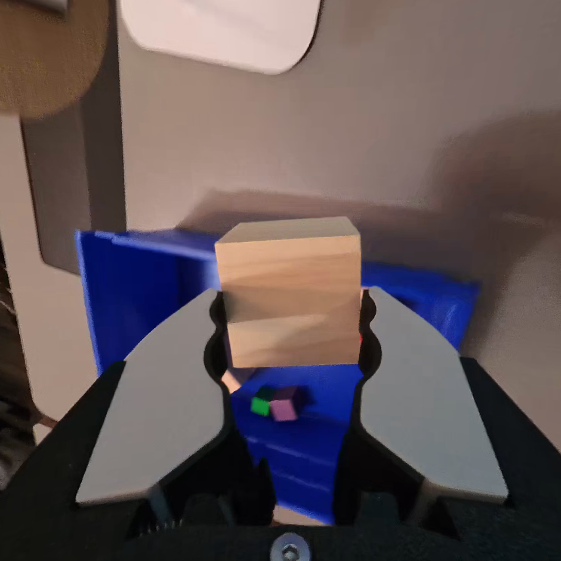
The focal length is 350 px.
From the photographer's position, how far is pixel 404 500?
0.201ft

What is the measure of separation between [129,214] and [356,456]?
1.217 ft

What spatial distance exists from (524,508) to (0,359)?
2318 mm

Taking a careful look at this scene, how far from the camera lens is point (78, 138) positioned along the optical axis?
0.375 metres

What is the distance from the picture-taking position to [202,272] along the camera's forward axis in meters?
0.366

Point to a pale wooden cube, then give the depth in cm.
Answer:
[288,290], 12.5 cm

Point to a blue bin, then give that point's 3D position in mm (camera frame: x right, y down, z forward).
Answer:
(129, 294), at (-140, 16, 329)

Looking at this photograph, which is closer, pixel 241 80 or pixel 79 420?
pixel 79 420

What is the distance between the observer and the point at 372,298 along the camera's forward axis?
115 millimetres

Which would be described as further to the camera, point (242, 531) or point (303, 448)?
point (303, 448)

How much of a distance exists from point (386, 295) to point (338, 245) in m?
0.024

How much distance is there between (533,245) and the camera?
0.254 meters

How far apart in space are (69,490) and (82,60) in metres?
0.173

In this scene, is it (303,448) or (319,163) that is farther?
(303,448)

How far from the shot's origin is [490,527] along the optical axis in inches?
2.01

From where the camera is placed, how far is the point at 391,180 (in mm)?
279

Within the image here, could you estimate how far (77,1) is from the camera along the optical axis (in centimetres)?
15.4

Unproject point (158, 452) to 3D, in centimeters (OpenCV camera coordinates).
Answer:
(-2.4, 3.5, 6.6)

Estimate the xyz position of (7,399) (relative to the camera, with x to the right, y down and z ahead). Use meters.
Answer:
(-1.505, 0.670, 1.914)
